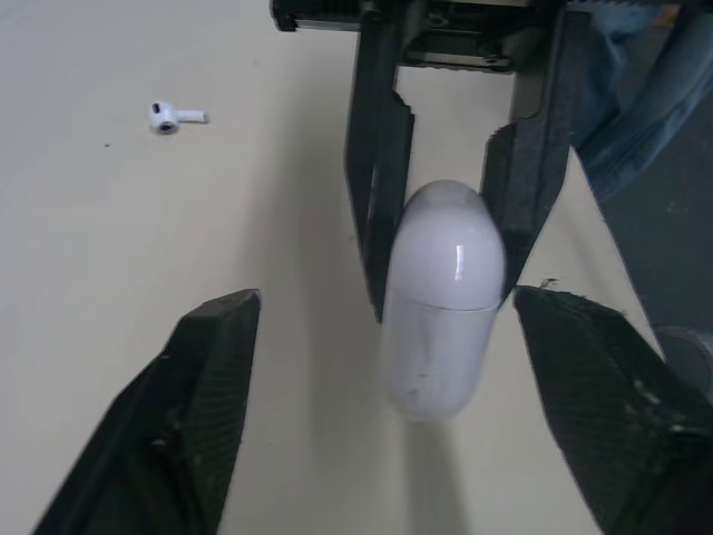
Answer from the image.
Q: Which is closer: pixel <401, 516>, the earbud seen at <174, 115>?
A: Pixel <401, 516>
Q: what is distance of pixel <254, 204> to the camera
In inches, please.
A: 8.4 in
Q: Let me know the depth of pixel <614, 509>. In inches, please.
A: 2.6 in
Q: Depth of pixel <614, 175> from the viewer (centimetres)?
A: 86.0 cm
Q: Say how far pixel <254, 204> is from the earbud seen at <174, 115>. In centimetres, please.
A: 7.0 cm
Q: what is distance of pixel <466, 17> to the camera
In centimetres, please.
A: 11.1 cm
